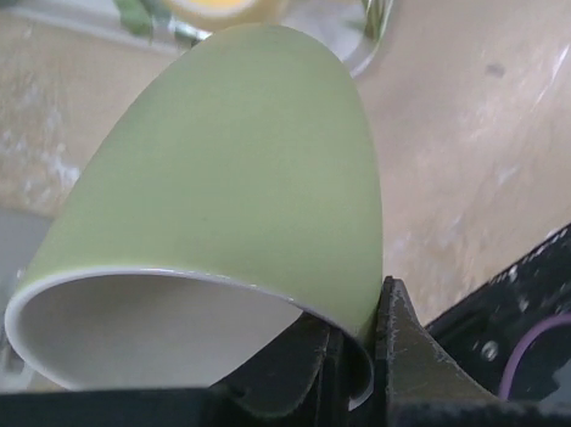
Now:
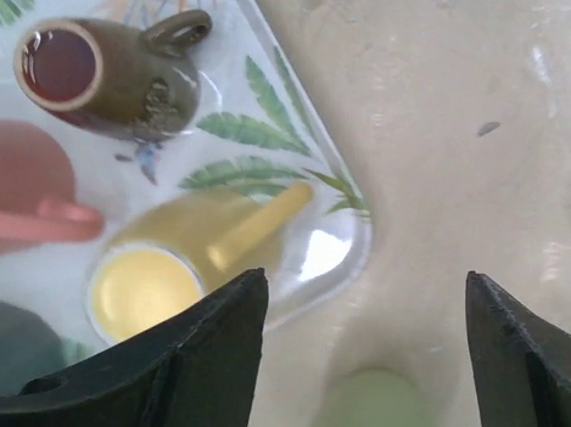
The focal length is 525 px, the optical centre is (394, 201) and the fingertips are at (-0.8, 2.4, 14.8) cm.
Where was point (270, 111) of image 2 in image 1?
out of view
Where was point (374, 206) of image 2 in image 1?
[385, 45]
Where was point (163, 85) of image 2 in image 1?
out of view
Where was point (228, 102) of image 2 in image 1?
out of view
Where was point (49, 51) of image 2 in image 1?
out of view
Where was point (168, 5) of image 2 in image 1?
out of view
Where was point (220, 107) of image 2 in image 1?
out of view
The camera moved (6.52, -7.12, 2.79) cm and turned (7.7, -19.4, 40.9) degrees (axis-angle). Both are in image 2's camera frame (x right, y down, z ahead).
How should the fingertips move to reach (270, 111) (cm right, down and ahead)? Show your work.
Same point in image 1: out of view, so can't triangulate
Depth: about 32.4 cm
Right of the camera = (x - centre x) * depth / focal length = (270 - 394) * 32.4 / 525 = -7.7 cm
Down from the camera = (y - centre y) * depth / focal length = (111 - 201) * 32.4 / 525 = -5.6 cm
From the fingertips = (right, down, depth) - fingertips = (-7.7, -5.6, 32.4) - (-0.8, 2.4, 14.8) = (-6.9, -8.0, 17.6) cm
Would closing now pinch that exact spot? no
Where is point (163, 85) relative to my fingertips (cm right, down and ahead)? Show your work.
Same point in image 1: out of view, so can't triangulate
Depth: about 28.1 cm
Right of the camera = (x - centre x) * depth / focal length = (163 - 394) * 28.1 / 525 = -12.4 cm
Down from the camera = (y - centre y) * depth / focal length = (85 - 201) * 28.1 / 525 = -6.2 cm
From the fingertips = (right, down, depth) - fingertips = (-12.4, -6.2, 28.1) - (-0.8, 2.4, 14.8) = (-11.6, -8.6, 13.3) cm
Would closing now pinch that exact spot? no
